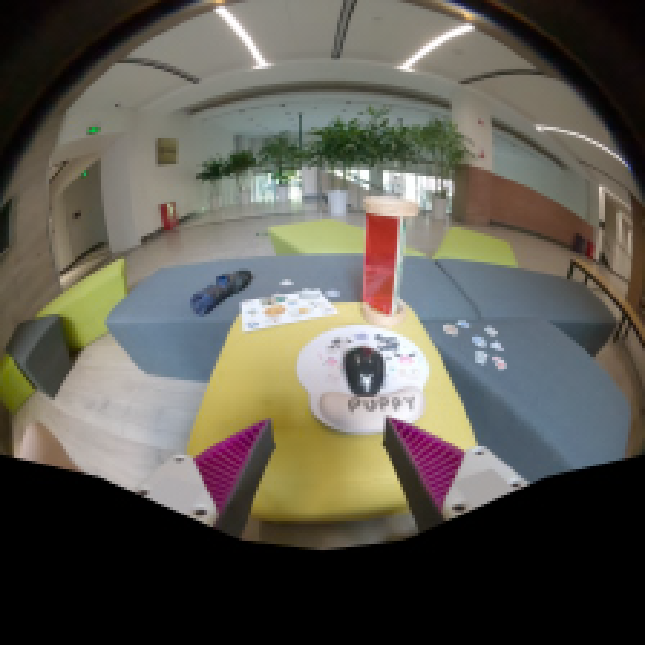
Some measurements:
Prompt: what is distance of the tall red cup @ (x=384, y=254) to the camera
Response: 0.46m

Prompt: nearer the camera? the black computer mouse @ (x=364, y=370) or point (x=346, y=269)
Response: the black computer mouse @ (x=364, y=370)

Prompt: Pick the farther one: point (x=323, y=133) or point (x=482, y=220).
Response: point (x=482, y=220)

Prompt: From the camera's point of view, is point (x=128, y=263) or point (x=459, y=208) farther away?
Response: point (x=459, y=208)

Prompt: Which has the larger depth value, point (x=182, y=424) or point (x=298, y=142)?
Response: point (x=298, y=142)

